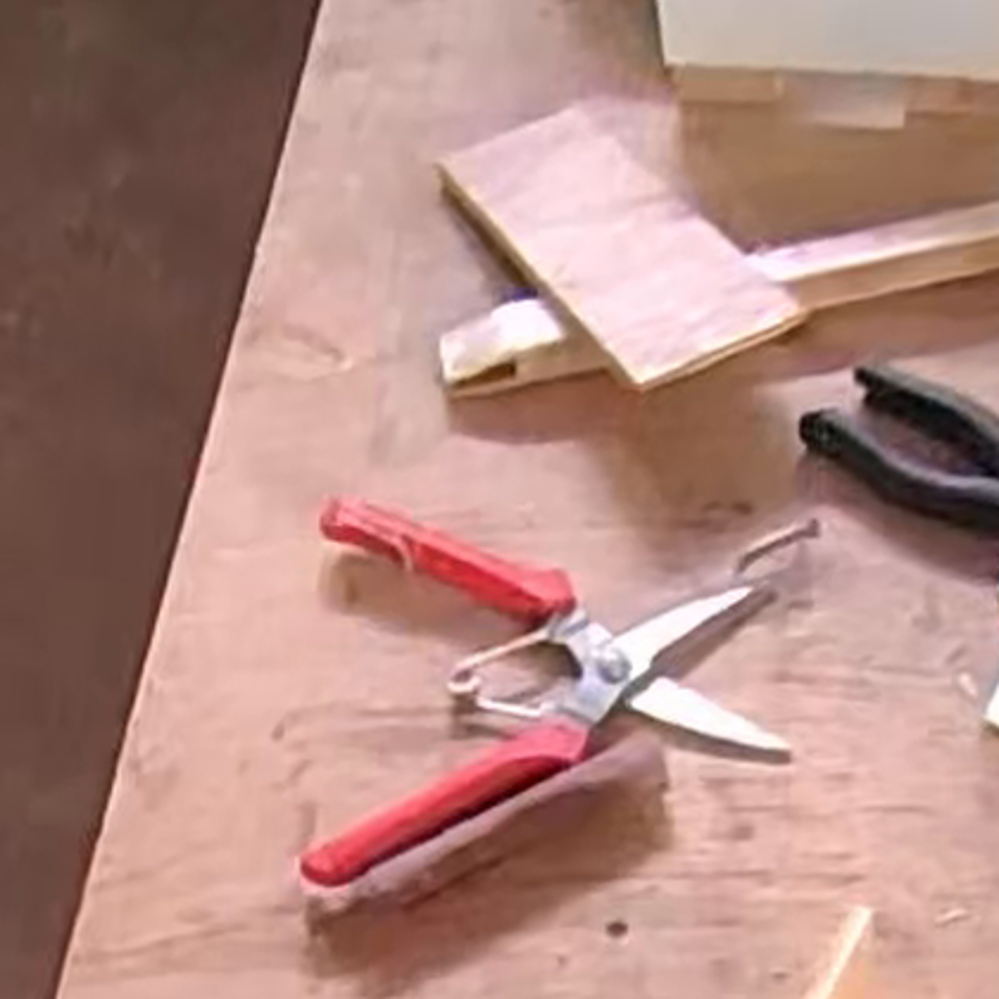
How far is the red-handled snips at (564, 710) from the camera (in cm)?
61.9
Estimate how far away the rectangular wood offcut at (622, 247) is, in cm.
72.4
